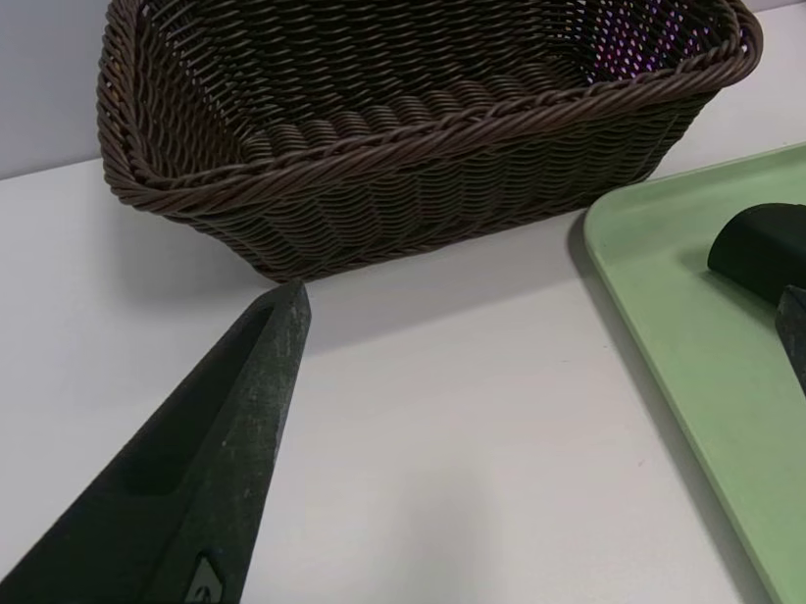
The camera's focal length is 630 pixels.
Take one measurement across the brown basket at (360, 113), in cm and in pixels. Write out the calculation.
Real size ≈ 27.2 cm
Opposite edges: (98, 122), (689, 122)
Size in the image = 689 − 98 = 591 px
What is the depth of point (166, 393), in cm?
30.8
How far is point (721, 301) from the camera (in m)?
0.318
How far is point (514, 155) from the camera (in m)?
0.293
